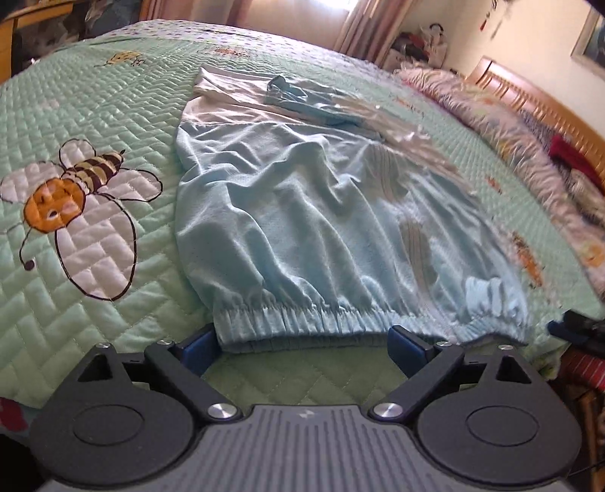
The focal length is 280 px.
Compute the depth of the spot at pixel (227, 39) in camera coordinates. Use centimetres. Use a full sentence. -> The range from the camera to the spot at pixel (227, 39) is 73.8 cm.
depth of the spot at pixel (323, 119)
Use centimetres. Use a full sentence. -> Measured from the camera, the spot at pixel (323, 119) is 37.1 cm away.
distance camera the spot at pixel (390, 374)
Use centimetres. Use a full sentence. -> The distance from the camera to the spot at pixel (390, 374) comes out to 16.4 cm.
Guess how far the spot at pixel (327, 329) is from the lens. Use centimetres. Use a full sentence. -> The distance from the camera to the spot at pixel (327, 329) comes out to 15.8 cm.
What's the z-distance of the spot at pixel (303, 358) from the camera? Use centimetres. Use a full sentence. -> The distance from the camera to the spot at pixel (303, 358) is 15.5 cm.
